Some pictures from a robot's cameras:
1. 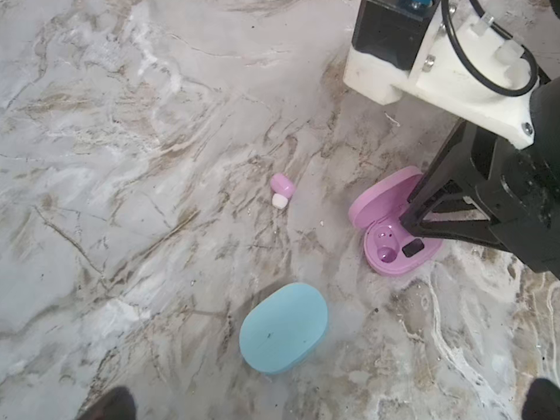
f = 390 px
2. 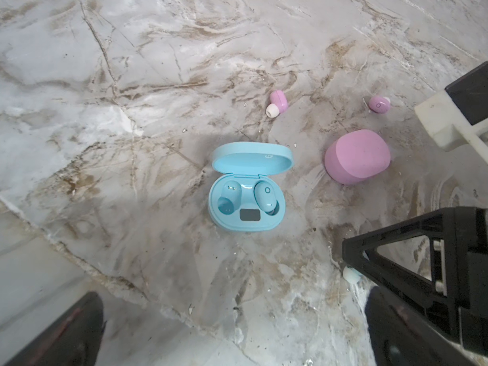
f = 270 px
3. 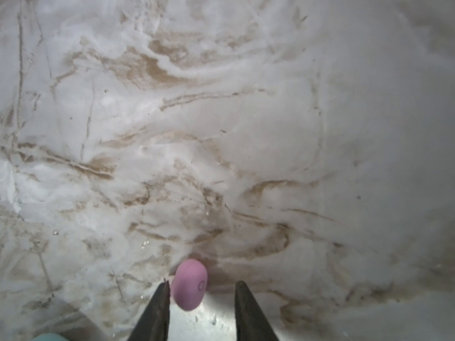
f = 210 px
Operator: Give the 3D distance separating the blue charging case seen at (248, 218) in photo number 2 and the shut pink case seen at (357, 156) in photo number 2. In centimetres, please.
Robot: approx 11.3 centimeters
